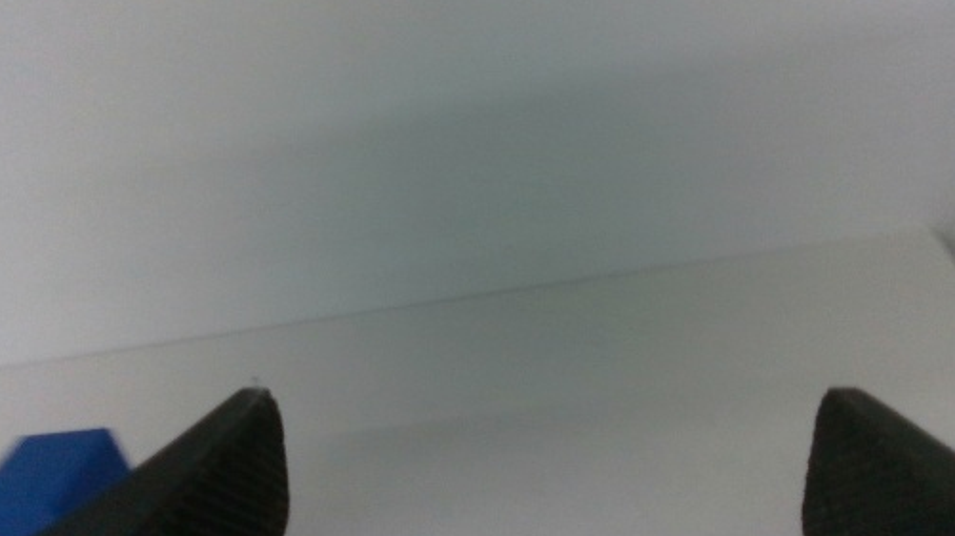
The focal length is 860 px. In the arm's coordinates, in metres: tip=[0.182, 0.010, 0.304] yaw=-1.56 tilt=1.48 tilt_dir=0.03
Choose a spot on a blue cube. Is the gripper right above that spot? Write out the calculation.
Blue cube: at (46, 491)
Where the gripper would land: below the image
Gap right in the image ≈ -0.240 m
Gap up in the image ≈ 0.195 m
Image right, in the arm's axes = (cos(yaw), sin(yaw)) = (cos(-1.56), sin(-1.56)) = (0.011, -1.000)
Image up, in the arm's axes = (-sin(yaw), cos(yaw)) = (1.000, 0.011)
Move = gap right * image right + gap up * image up = -0.240 * (0.011, -1.000) + 0.195 * (1.000, 0.011) = (0.192, 0.242) m
New position = tip + move = (0.182, 0.010) + (0.192, 0.242) = (0.374, 0.252) m
Distance to move = sqrt(0.192^2 + 0.242^2) = 0.309 m
Lined up (within 0.02 m)? 0.309 >= 0.02, so no
